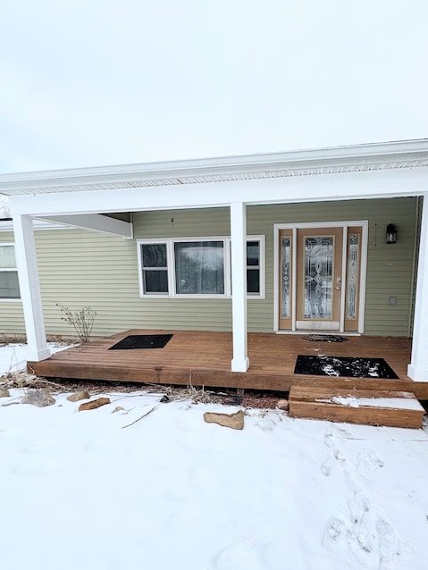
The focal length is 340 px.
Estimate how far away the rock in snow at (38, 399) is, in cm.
387.9
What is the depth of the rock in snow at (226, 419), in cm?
328.1
